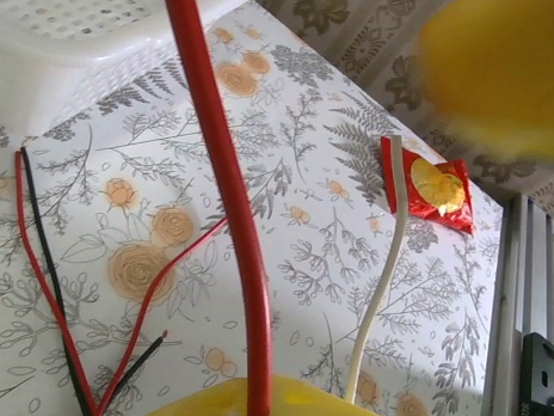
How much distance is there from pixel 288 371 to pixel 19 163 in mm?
201

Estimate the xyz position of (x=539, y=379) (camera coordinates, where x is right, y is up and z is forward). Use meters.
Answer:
(0.211, -0.138, 0.377)

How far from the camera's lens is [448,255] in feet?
1.416

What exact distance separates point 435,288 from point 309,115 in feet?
0.627

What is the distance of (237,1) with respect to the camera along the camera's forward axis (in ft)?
0.918

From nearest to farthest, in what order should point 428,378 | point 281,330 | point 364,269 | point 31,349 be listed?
1. point 31,349
2. point 281,330
3. point 428,378
4. point 364,269

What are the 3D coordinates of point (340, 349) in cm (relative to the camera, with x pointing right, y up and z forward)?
(4.2, -9.5, 30.9)

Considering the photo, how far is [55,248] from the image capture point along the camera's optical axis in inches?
9.74

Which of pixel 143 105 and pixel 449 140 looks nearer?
pixel 143 105

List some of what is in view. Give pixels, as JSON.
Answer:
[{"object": "red cable", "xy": [235, 196]}]

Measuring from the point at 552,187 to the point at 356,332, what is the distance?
0.373m

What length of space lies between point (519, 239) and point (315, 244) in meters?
0.286

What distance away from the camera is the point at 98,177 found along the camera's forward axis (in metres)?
0.286

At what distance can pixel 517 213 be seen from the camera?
1.823 feet

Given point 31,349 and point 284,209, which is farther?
point 284,209

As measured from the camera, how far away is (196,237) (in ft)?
0.982

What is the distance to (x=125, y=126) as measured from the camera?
0.320m

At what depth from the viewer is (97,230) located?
0.266 metres
